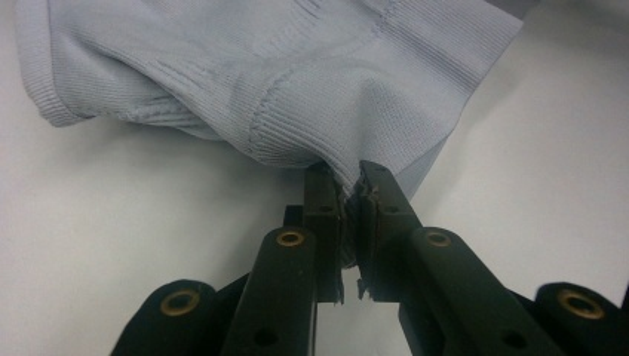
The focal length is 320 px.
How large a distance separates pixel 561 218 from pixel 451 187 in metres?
0.054

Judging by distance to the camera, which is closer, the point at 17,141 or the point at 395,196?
the point at 395,196

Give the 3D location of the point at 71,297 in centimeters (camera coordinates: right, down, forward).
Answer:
(-10.2, 5.0, 13.5)

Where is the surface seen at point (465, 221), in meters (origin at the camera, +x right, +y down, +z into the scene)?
(0.071, 0.021, 0.153)

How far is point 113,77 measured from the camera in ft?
0.341

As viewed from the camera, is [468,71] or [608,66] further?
[608,66]

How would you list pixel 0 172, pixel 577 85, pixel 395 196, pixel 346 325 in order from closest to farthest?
pixel 395 196 < pixel 346 325 < pixel 0 172 < pixel 577 85

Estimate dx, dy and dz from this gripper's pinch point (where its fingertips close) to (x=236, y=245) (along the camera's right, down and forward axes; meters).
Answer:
(-0.045, 0.028, 0.034)

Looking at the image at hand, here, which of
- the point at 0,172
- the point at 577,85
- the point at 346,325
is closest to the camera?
the point at 346,325

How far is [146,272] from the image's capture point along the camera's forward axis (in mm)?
140

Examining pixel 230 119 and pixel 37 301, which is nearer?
pixel 230 119

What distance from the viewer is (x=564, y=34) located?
206 mm

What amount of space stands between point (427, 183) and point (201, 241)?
0.112 meters

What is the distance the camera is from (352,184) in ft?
0.338

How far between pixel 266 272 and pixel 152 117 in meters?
0.079

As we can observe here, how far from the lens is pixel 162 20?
0.408ft

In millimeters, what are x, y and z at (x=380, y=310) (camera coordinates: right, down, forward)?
(28, 56, 136)

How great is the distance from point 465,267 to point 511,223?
4.35 inches

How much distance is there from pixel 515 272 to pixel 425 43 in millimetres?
111

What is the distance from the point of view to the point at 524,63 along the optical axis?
0.195m

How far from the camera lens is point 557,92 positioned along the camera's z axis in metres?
0.186

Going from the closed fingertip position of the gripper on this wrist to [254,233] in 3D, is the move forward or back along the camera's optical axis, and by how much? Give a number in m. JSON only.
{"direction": "forward", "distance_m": 0.036}

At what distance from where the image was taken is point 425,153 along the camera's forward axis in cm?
13.3

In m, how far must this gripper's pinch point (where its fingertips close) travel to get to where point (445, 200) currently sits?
0.071

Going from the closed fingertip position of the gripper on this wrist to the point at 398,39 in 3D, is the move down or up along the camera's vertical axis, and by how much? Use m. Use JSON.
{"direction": "up", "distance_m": 0.066}

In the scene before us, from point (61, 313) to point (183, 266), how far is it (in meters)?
0.051

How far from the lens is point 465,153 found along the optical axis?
168 millimetres
